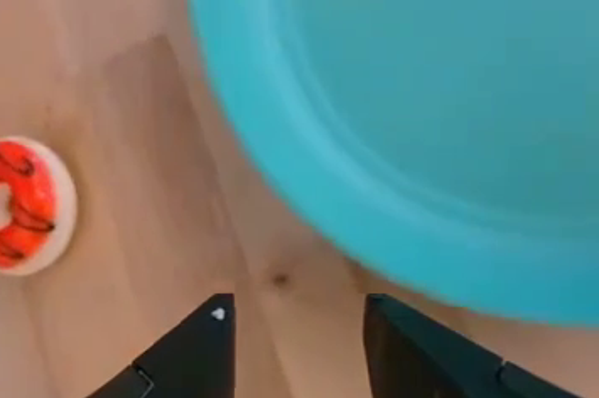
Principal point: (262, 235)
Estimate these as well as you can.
1. Estimate the camera-relative 3D coordinates of the red donut. Units: centimetres. Axes: x forward, y left, z up.
(19.3, 8.7, 0.9)
